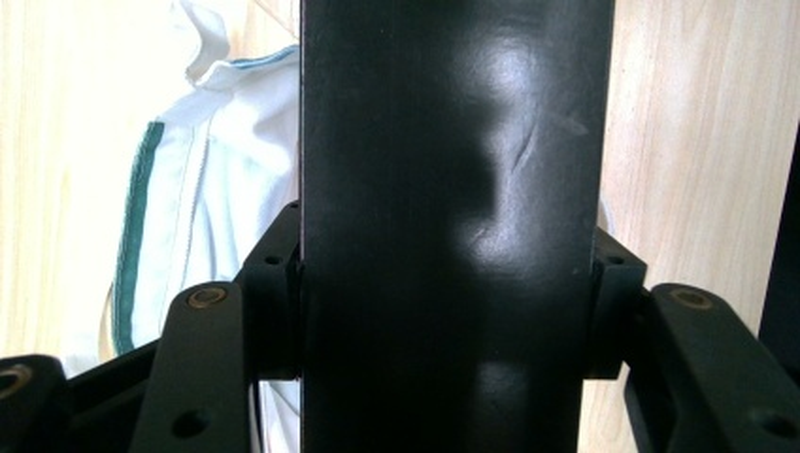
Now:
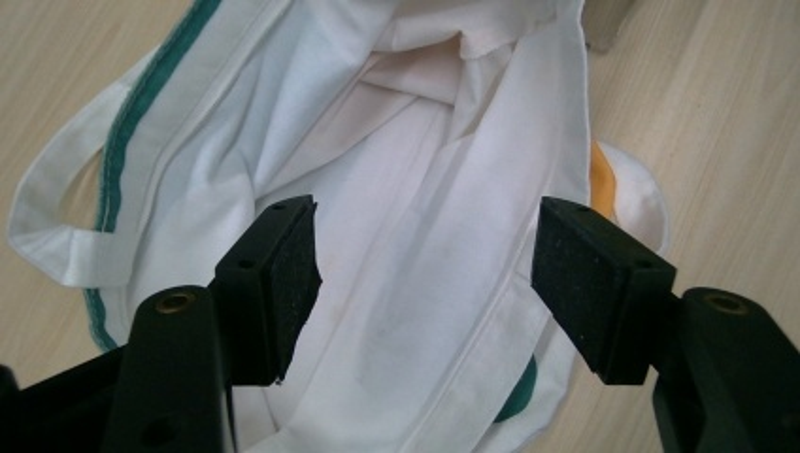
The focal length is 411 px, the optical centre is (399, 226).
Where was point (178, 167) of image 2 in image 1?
hidden
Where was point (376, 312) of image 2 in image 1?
hidden
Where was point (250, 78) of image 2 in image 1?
[202, 223]
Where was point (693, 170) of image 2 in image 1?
[633, 139]
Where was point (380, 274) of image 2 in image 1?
hidden
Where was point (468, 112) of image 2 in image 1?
hidden
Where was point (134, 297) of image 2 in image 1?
hidden
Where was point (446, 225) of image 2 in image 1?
hidden
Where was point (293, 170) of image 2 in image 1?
hidden
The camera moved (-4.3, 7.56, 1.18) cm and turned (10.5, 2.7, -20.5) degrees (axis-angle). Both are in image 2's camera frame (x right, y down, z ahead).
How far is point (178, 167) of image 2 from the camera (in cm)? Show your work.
In image 1: hidden, so can't triangulate
Depth by eye ≈ 20.7 cm
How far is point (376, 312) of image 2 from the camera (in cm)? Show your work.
In image 1: hidden, so can't triangulate
Depth by eye ≈ 23.9 cm
